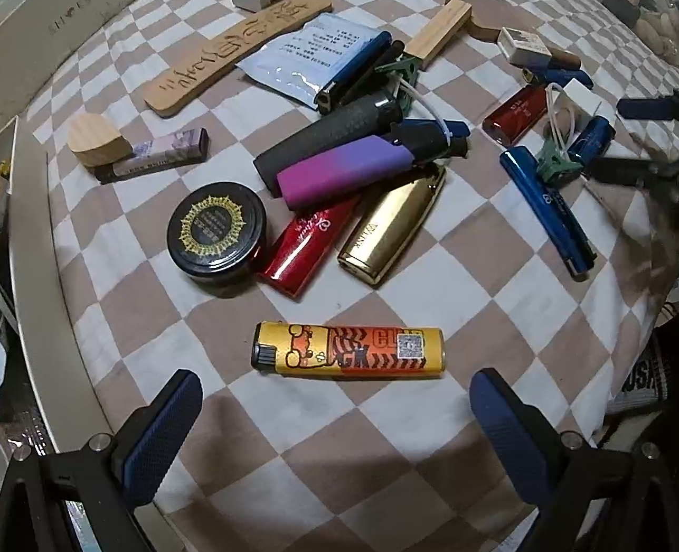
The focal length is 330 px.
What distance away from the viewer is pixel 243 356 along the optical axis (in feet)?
0.443

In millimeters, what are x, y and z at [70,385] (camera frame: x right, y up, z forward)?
(-125, -51, 106)

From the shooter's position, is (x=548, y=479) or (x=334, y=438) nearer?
(x=548, y=479)

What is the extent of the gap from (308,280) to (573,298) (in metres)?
0.139

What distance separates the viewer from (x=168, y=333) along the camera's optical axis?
0.447 feet

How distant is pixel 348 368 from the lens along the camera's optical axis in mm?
124

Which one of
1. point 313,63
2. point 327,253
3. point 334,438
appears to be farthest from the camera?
point 313,63

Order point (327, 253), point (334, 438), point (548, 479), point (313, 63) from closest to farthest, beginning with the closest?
point (548, 479)
point (334, 438)
point (327, 253)
point (313, 63)

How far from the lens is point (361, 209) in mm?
152

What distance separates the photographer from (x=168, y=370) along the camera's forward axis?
0.131m

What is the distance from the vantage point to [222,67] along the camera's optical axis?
17.7cm

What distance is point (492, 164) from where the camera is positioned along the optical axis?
0.541ft

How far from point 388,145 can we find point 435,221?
44 millimetres

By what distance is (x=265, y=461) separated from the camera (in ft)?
0.392

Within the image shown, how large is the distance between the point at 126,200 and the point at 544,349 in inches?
9.50

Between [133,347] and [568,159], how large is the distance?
26.6cm

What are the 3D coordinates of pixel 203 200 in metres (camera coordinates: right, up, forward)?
(-0.063, 0.035, 0.139)

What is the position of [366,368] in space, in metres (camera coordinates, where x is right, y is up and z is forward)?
(0.011, -0.036, 0.124)

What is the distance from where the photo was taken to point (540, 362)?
132mm

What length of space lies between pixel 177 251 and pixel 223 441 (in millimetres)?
86

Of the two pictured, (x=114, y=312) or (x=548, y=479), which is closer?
(x=548, y=479)

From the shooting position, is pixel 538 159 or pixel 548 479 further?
pixel 538 159

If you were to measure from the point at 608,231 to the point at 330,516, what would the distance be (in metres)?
0.221
